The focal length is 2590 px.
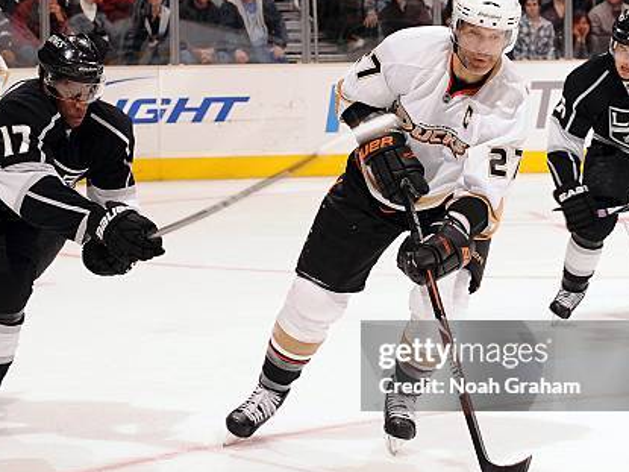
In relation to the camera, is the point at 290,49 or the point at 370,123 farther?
the point at 290,49

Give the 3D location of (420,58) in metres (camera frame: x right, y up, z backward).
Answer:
(0.23, 0.38, -5.59)

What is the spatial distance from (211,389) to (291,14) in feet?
30.0

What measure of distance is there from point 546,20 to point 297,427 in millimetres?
10328

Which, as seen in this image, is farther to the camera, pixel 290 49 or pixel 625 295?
pixel 290 49

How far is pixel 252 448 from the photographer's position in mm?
5804

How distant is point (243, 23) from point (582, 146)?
24.7 feet

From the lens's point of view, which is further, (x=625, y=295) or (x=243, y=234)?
(x=243, y=234)

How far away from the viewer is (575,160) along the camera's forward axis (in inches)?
322

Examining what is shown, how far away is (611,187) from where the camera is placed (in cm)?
823

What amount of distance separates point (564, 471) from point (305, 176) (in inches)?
418

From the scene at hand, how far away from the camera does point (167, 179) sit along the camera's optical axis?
50.7 ft

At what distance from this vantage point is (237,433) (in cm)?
582

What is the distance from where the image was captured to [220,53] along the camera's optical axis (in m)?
15.5

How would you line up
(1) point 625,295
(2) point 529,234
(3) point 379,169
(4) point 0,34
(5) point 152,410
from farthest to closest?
(4) point 0,34 → (2) point 529,234 → (1) point 625,295 → (5) point 152,410 → (3) point 379,169

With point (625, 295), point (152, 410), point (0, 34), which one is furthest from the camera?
point (0, 34)

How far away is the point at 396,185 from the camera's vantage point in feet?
17.6

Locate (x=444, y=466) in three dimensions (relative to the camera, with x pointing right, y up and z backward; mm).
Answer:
(278, -492, -5533)

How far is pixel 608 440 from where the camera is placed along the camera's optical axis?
590 centimetres

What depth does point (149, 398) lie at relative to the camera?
6648 mm

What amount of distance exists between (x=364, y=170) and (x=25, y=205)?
2.46 ft

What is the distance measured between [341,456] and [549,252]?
17.0 feet

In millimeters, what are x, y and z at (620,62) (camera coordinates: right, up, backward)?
(928, 524, -7878)
